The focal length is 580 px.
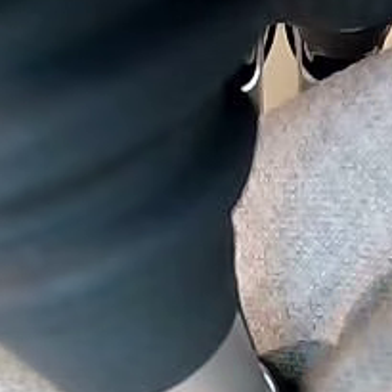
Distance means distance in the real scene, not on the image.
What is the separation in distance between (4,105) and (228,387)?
5.7 centimetres

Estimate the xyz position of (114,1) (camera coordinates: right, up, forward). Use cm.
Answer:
(-0.6, 1.6, 5.1)

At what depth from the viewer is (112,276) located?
67mm

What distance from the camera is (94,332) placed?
73 millimetres

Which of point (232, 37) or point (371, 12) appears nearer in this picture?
point (232, 37)

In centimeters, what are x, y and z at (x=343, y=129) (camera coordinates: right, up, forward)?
(2.6, 1.2, 10.1)

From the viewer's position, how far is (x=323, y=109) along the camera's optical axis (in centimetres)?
10.6

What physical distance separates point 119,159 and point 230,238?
2.4cm

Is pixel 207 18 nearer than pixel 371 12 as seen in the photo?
Yes

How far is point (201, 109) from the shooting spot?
0.064 m

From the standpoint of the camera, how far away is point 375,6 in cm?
8.9

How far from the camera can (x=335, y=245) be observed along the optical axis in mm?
99

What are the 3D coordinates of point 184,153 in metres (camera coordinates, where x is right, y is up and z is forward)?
(-0.001, 0.004, 0.064)

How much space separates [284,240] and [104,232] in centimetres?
5.2

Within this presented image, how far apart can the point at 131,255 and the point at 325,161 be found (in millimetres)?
50

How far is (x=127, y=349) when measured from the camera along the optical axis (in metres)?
0.076

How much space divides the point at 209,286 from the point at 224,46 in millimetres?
31

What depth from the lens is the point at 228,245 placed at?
7.7 cm

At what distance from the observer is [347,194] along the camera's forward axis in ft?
0.325

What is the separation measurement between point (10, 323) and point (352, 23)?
6.6 cm
